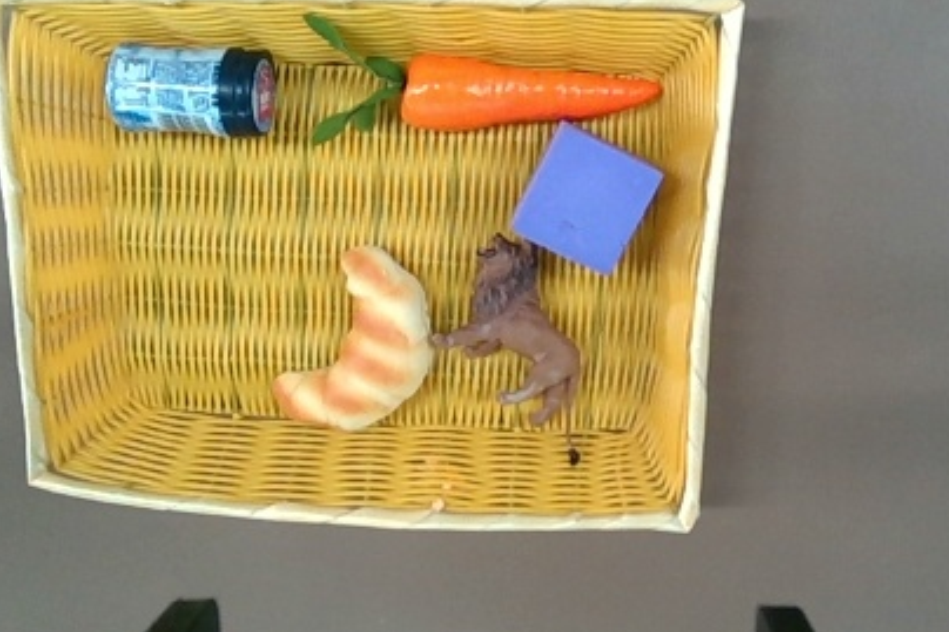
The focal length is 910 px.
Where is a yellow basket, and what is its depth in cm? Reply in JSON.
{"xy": [172, 257], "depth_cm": 54.9}
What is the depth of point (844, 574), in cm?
57.5
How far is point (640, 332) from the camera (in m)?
0.54
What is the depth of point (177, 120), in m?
0.49
